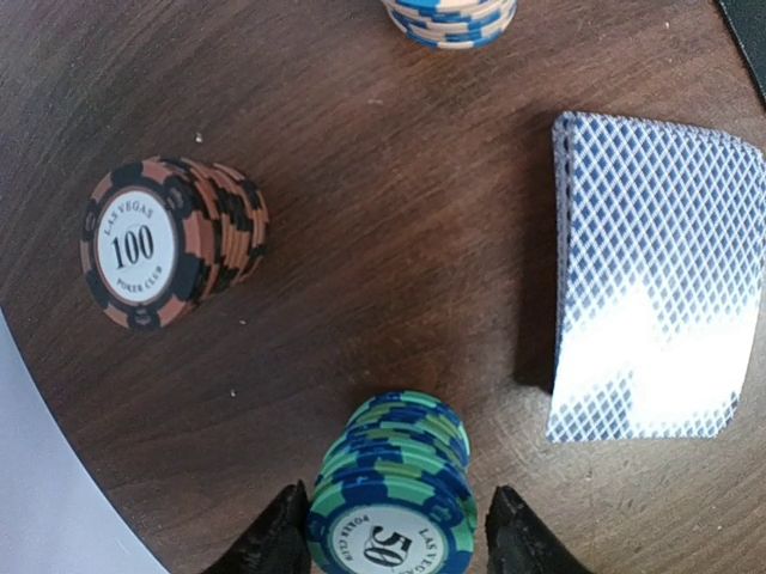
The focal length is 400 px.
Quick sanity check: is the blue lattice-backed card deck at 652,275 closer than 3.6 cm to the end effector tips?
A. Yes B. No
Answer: B. No
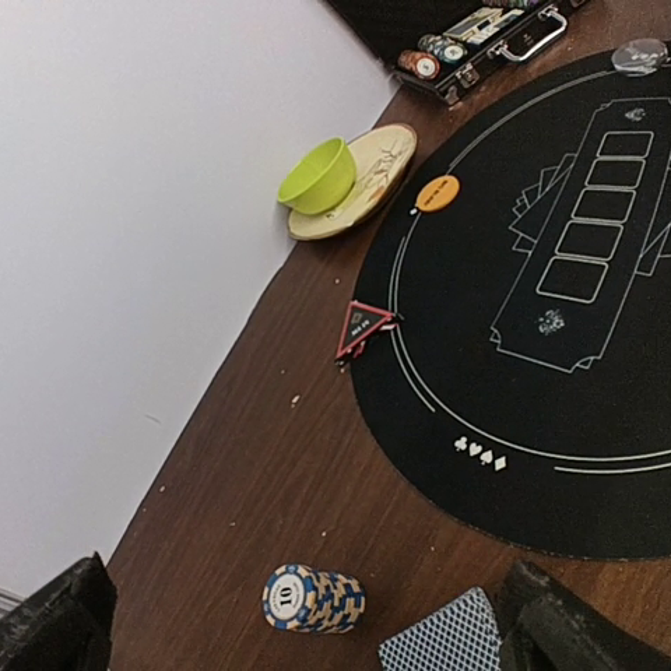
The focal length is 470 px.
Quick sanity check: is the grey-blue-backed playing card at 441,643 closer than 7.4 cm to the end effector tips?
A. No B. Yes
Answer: A. No
